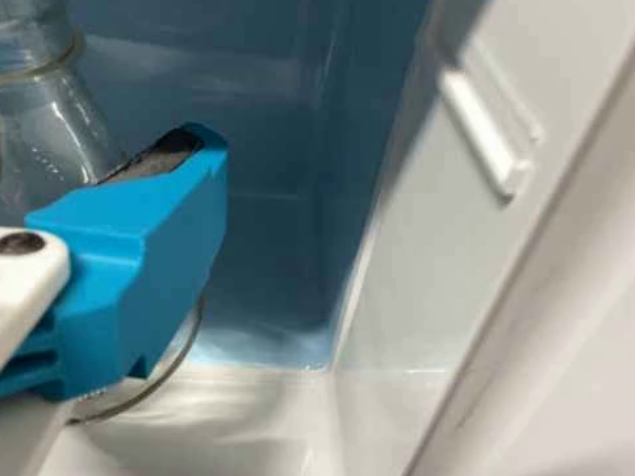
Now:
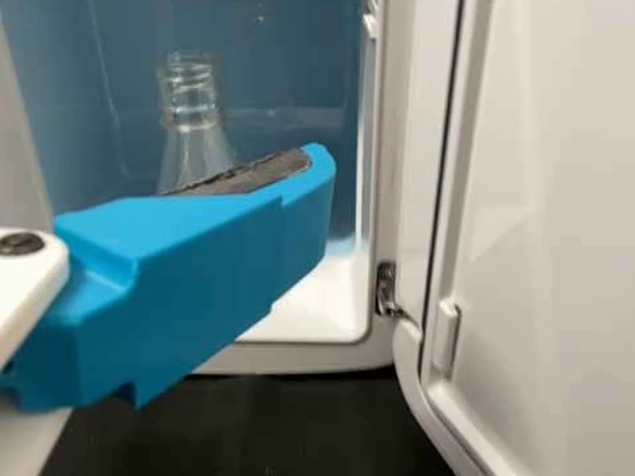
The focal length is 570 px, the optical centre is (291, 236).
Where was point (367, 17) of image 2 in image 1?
[458, 90]
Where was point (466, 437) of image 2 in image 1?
out of view
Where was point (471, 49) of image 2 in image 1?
out of view
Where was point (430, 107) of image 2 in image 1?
out of view
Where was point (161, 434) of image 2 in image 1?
out of view
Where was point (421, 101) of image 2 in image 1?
[610, 374]
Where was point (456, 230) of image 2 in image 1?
out of view
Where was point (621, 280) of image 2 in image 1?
out of view
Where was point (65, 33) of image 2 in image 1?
out of view
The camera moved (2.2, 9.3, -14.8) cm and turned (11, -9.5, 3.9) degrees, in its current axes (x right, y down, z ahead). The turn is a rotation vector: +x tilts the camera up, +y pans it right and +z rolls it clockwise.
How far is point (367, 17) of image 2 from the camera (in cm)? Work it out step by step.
In image 1: (458, 90)
Lens distortion: small
Without the rotation = (458, 90) rotated by (-11, 9.5, -3.9) degrees = (552, 183)
Parallax in x = 552 - 367 = 185 px
Pixels from centre = 552 - 291 = 261 px
Depth = (focal length * move right - pixels from centre * move ahead) / parallax = (570 * 2.2 - 261 * (-14.8)) / 185 = (1254 - (-3862.8)) / 185 = 5116.8 / 185 = 27.7 cm
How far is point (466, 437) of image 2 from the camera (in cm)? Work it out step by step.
In image 1: out of view, so can't triangulate
Estimated depth: about 25.2 cm
